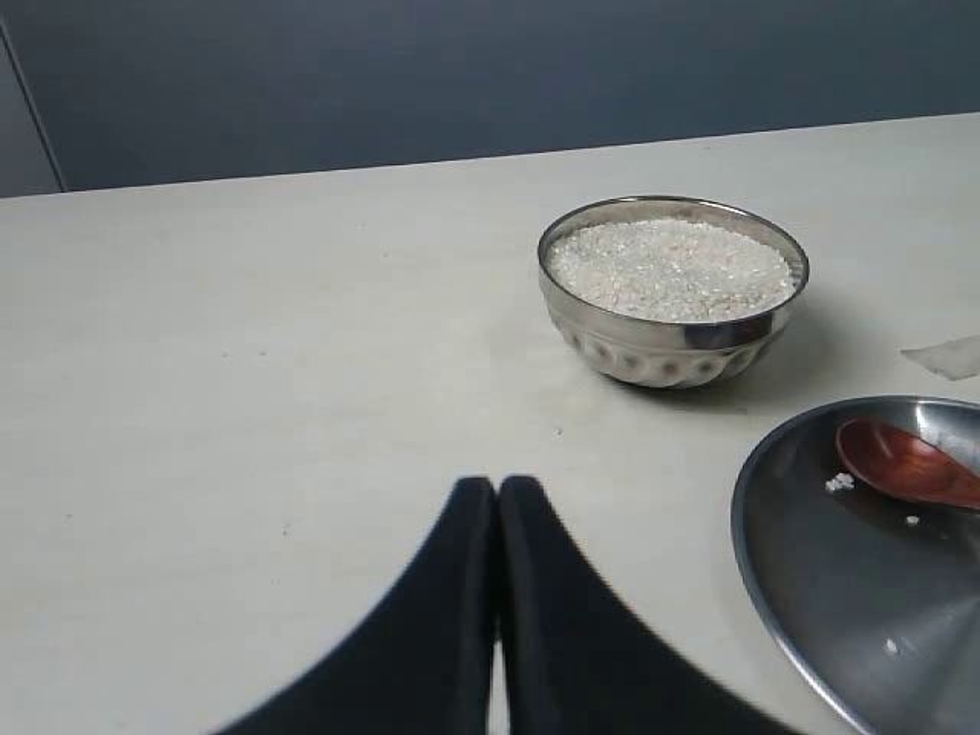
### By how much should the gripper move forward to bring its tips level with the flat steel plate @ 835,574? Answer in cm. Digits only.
15.3

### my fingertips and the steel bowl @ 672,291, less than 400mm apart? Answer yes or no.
Yes

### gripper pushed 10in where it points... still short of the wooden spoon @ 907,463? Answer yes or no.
No

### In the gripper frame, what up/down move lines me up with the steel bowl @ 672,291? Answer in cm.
4.0 down

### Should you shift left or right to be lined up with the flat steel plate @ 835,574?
right

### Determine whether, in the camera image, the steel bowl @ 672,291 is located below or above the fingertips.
Above

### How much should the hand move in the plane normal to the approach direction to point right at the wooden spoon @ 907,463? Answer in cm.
18.7 to the right, 10.3 down

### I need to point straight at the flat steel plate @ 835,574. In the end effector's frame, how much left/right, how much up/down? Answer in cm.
13.9 to the right, 12.7 down

